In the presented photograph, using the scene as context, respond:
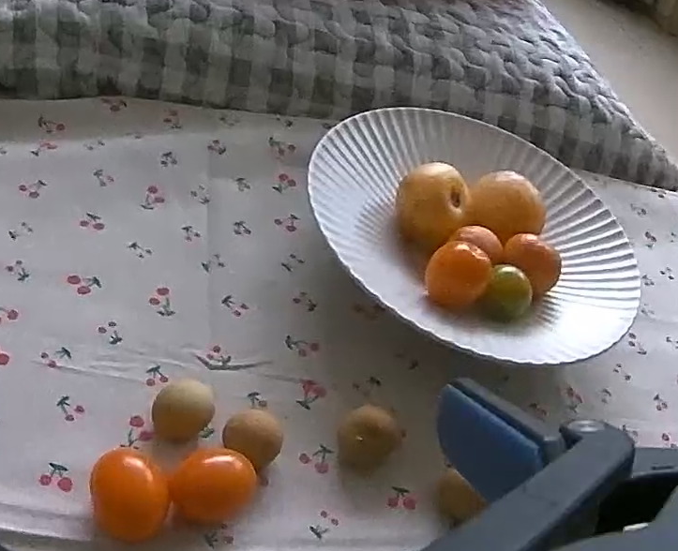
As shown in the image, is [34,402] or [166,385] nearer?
[34,402]

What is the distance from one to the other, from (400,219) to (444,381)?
0.330ft

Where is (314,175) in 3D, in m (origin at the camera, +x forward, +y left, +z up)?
(0.387, 0.013, 0.055)

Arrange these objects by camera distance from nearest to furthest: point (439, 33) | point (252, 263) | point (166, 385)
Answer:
point (166, 385) → point (252, 263) → point (439, 33)

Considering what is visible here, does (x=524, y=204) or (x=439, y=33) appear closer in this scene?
(x=524, y=204)

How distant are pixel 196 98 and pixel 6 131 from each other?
5.30 inches

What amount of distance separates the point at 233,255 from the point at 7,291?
4.98 inches

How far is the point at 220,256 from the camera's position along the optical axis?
38.5 centimetres

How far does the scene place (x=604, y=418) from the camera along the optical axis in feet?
1.258

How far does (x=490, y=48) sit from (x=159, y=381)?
1.248ft

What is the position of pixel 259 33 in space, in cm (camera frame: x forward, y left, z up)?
(46.6, 5.3, 16.9)

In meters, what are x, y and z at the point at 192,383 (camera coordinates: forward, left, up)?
(0.302, 0.064, -0.048)

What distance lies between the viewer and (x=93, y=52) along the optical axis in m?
0.431

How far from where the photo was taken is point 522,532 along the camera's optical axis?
0.073 m

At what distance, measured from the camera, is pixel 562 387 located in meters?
0.384

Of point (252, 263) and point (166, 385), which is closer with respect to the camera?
point (166, 385)

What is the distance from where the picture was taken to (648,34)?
216.0 cm

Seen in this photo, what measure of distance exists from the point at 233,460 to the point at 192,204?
0.182 meters

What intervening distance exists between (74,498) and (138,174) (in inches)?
8.31

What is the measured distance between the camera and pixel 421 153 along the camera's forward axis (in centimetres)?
46.0

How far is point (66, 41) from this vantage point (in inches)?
16.54

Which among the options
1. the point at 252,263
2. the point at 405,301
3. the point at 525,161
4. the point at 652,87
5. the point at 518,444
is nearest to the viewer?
the point at 518,444

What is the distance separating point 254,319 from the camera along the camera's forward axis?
36.2cm
